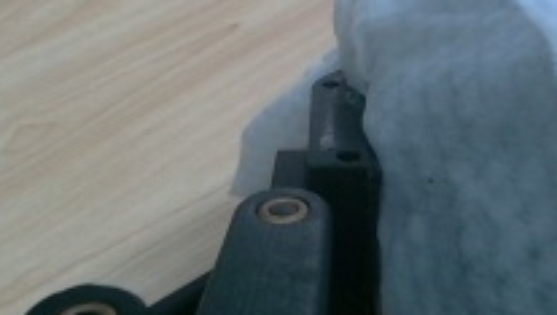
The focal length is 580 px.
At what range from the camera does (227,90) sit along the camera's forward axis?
9.95 inches

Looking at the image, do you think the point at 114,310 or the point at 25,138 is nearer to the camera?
the point at 114,310

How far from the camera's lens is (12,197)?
8.87 inches

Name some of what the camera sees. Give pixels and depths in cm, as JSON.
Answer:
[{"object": "white wipe", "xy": [488, 47], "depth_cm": 6.3}]

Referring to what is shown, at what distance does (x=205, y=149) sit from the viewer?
9.27 inches

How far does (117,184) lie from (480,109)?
18.5cm

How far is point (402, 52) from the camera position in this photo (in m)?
0.078

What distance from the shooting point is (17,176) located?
231 millimetres

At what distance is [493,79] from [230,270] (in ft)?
0.117

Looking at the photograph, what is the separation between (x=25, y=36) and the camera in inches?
10.74

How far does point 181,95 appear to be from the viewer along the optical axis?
251 mm

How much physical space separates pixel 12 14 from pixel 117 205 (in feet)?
0.406

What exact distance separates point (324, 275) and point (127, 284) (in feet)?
0.503

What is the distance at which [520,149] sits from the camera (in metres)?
0.059

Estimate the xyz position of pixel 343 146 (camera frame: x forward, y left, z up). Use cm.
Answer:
(8.5, -1.0, 0.2)

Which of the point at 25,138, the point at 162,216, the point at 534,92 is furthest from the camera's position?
the point at 25,138

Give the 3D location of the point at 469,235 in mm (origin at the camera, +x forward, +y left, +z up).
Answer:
(65, -22, -9)

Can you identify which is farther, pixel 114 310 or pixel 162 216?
pixel 162 216
